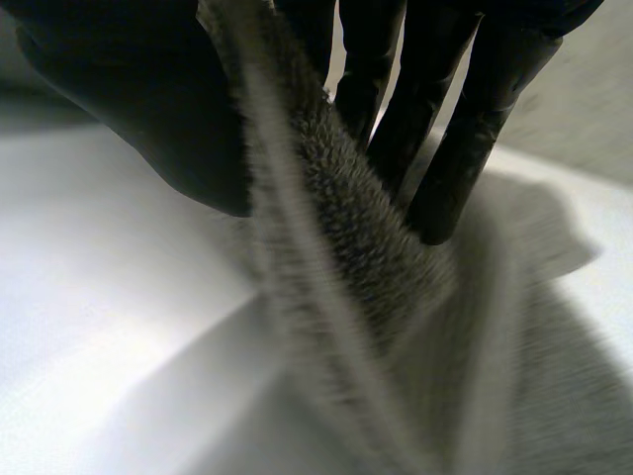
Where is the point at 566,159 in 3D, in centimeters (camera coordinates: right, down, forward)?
(37.7, -11.1, 57.5)

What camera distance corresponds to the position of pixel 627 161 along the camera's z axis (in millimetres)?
541

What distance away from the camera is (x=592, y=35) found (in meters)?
0.514

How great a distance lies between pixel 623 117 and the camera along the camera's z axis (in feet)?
1.726

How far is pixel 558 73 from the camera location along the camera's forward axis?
54.7 cm

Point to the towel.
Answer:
(346, 238)

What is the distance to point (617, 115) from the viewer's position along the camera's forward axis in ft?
1.736

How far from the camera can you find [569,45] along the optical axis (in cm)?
53.0

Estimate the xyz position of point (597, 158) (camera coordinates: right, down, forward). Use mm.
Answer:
(411, -109, 556)

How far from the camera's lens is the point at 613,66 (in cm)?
51.4

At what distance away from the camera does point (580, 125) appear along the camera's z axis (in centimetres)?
55.5
